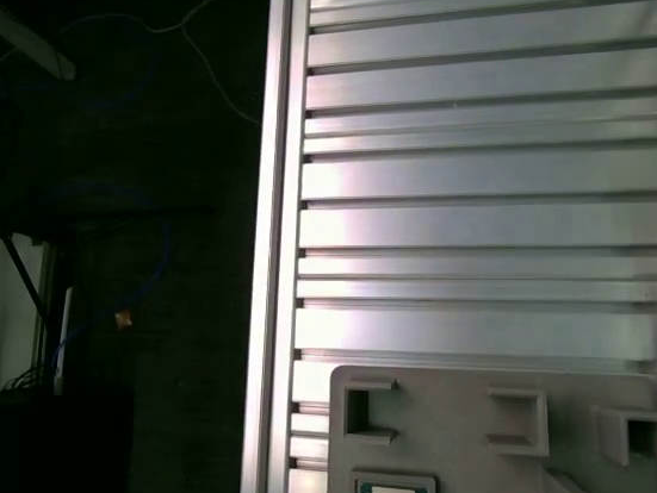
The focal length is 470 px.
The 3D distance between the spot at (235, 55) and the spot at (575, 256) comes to 112.9 cm.
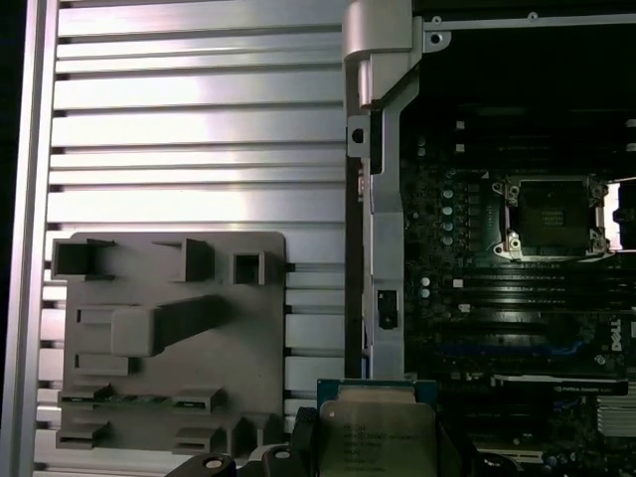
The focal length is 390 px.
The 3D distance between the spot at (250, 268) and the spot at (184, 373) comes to 11.9 cm.
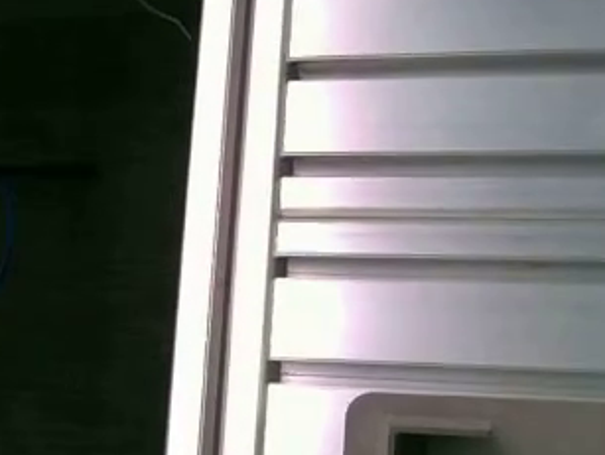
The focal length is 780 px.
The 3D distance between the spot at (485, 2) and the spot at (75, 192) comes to 83.4 cm.
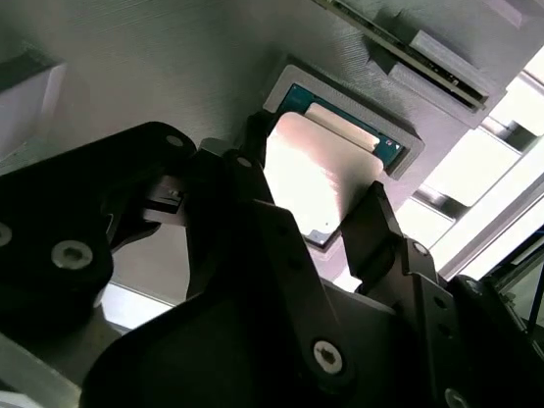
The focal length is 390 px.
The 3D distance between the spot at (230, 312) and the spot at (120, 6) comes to 10.7 cm.
